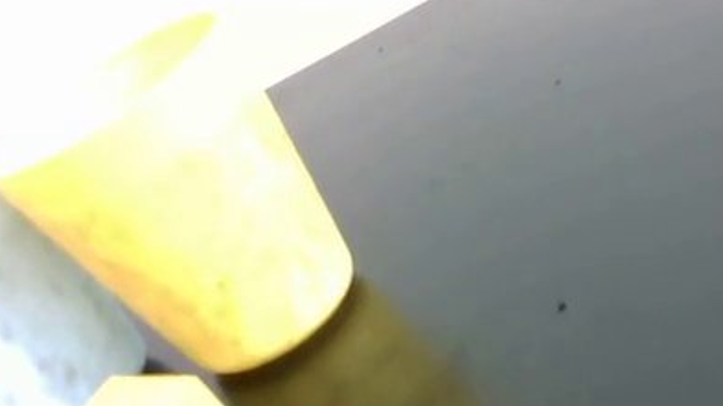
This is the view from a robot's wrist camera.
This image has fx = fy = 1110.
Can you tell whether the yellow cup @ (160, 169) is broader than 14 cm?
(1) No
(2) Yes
(1)
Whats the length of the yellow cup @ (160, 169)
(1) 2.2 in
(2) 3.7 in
(2)
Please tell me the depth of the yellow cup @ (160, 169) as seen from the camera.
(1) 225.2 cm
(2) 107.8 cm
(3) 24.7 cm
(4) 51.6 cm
(3)
